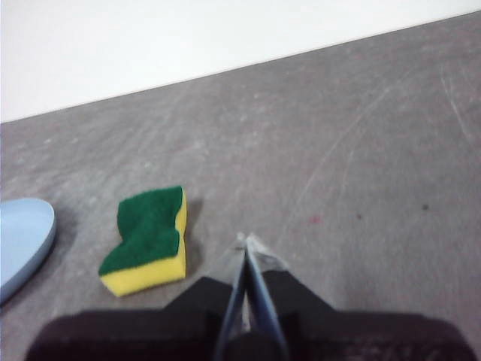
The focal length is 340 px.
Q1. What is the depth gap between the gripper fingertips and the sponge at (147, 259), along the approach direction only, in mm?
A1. Roughly 113 mm.

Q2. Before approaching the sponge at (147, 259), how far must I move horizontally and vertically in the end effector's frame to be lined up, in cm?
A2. Left 7.8 cm, down 8.4 cm.

